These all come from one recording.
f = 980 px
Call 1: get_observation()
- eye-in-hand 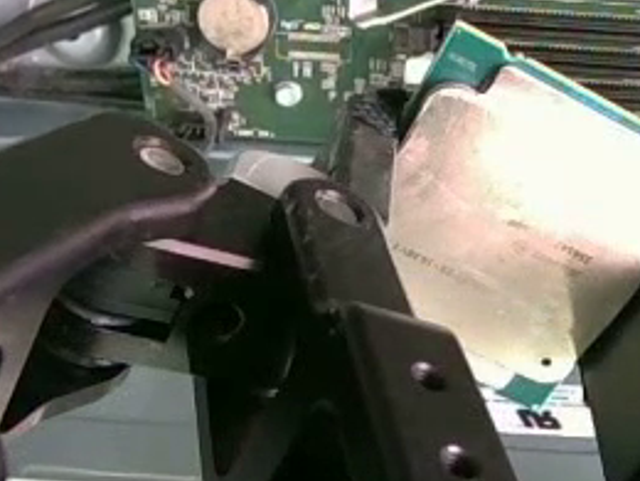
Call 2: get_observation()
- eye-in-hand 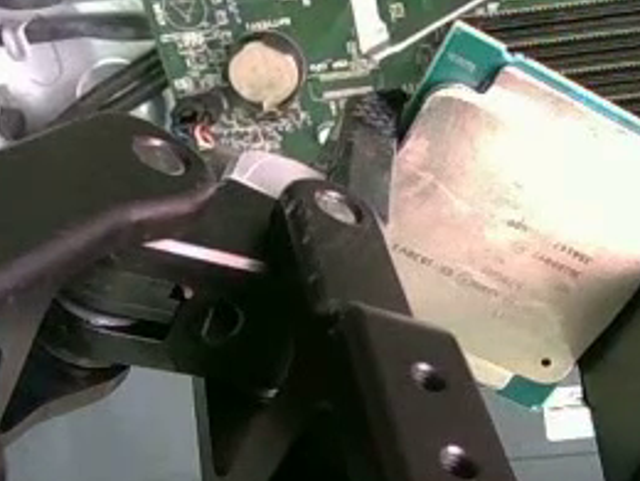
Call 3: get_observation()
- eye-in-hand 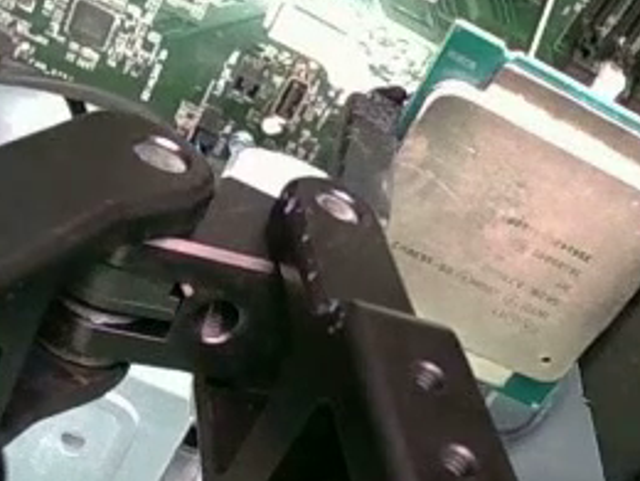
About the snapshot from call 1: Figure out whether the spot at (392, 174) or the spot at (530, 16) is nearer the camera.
The spot at (392, 174).
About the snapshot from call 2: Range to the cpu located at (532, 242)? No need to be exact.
6 inches.
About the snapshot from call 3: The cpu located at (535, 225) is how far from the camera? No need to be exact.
6 inches.
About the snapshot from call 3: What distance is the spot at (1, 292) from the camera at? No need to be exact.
3 inches.
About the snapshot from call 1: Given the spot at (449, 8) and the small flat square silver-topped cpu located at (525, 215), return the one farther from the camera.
The spot at (449, 8).
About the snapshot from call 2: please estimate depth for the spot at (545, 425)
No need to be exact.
8 inches.
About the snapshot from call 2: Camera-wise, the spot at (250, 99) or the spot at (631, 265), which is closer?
The spot at (631, 265).
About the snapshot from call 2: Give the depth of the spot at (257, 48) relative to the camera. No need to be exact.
11 inches.
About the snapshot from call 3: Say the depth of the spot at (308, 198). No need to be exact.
5 inches.
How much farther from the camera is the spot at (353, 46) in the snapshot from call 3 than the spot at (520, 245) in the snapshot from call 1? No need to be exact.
5 inches.
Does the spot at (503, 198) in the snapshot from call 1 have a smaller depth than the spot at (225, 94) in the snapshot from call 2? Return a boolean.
True
